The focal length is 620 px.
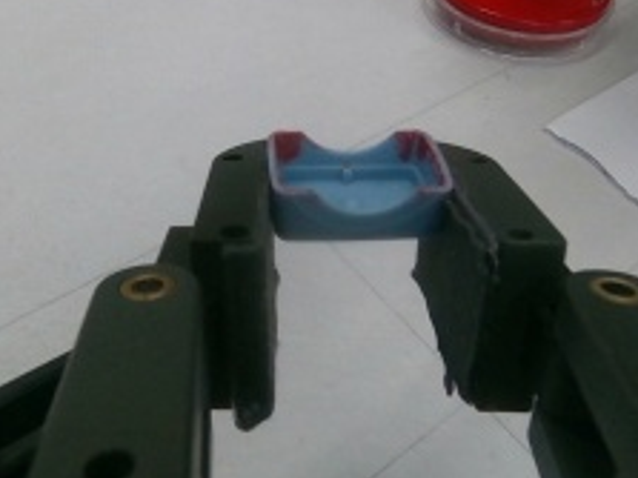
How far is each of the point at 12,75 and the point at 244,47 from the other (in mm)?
91

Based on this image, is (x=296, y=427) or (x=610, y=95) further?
(x=610, y=95)

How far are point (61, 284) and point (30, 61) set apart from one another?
0.367 ft

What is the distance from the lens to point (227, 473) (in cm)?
15.0

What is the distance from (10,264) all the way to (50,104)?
7.3 cm

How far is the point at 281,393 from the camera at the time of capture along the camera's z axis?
0.537 feet

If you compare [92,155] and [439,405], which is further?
[92,155]

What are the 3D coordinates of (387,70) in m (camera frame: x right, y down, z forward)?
(0.027, -0.068, 0.252)

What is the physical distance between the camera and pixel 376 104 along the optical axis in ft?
0.78

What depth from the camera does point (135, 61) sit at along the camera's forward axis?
248 millimetres

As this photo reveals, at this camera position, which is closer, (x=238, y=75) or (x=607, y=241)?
(x=607, y=241)

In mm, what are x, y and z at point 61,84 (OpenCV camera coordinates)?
(-99, -59, 236)

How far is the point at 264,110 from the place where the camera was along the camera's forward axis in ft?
0.76

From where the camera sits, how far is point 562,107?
0.796 feet

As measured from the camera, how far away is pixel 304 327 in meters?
0.18

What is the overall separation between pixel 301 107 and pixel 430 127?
48 mm

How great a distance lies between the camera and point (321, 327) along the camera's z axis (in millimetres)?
177
